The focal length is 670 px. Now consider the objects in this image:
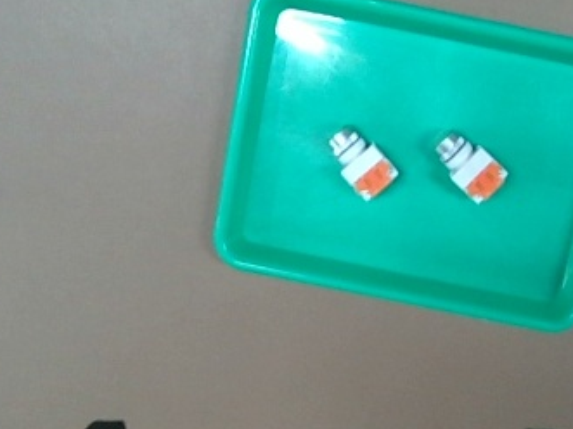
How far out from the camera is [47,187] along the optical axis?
0.643 metres

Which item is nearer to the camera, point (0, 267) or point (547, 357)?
point (547, 357)

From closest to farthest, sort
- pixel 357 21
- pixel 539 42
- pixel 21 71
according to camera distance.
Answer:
pixel 539 42 → pixel 357 21 → pixel 21 71

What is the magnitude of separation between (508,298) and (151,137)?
1.162 feet

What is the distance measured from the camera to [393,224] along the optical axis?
604mm

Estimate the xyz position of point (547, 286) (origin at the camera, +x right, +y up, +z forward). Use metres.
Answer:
(0.240, -0.066, 0.592)

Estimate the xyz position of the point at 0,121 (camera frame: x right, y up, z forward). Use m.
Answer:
(-0.255, 0.083, 0.636)

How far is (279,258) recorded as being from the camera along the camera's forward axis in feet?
2.017

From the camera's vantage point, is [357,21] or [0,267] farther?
[0,267]

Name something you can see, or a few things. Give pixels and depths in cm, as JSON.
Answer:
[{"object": "green tray", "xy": [553, 137], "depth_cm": 56.7}]

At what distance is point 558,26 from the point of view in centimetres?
54.8

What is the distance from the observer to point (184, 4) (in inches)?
23.27

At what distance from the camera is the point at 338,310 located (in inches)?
24.69

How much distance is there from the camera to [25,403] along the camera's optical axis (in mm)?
692

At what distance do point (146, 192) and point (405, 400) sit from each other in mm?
312

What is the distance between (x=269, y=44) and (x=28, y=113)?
8.96 inches

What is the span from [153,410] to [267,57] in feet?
1.173

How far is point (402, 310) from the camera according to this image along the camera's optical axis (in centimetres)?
61.8
